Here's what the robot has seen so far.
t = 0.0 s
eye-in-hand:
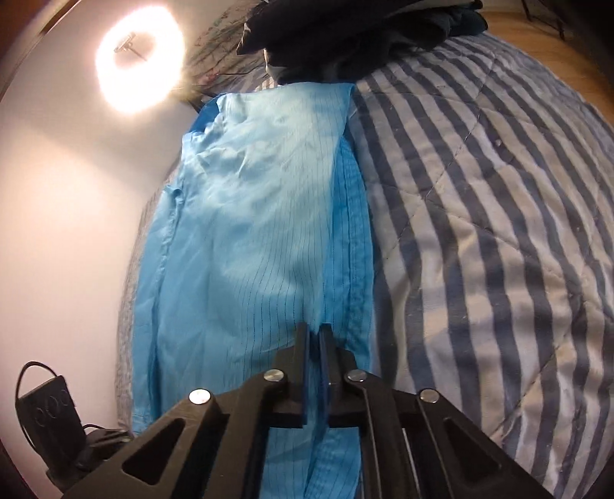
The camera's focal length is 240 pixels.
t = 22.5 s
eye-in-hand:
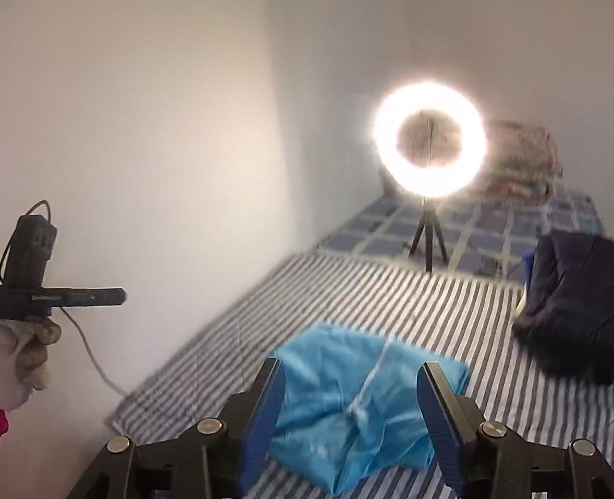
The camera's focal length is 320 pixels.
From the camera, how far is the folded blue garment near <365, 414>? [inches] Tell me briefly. Estimated at 16.5 in.
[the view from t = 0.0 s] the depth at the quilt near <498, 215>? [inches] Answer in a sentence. The camera is 3.6 in from the quilt near <498, 215>.
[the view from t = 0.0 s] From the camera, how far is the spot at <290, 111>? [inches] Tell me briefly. 9.2 in.
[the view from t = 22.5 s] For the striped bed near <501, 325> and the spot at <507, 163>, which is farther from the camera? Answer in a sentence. The spot at <507, 163> is more distant.
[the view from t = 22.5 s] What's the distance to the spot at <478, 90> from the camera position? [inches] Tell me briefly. Estimated at 52.0 in.
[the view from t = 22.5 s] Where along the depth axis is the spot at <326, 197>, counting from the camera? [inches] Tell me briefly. Roughly 43.9 in.
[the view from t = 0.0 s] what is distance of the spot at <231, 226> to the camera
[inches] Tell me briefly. Approximately 9.1 in.
